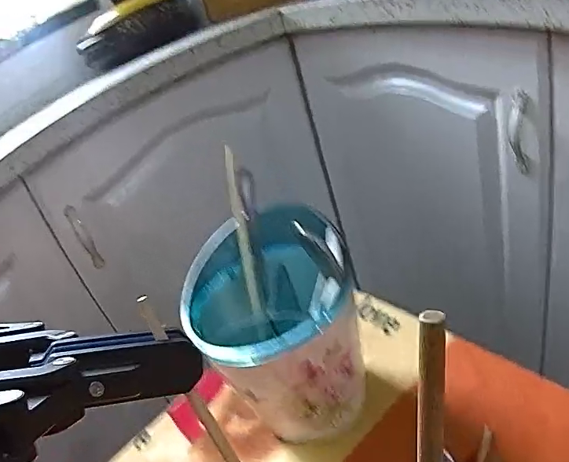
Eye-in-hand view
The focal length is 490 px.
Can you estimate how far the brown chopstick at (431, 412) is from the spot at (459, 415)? Looks like 0.271m.
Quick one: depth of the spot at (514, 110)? Approximately 0.513m.
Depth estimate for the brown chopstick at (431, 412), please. About 0.091m.
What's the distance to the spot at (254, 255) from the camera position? Roughly 0.374m from the viewpoint.
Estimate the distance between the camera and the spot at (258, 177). Somewhere near 0.844m.
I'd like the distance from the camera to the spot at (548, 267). Depth: 0.595m.
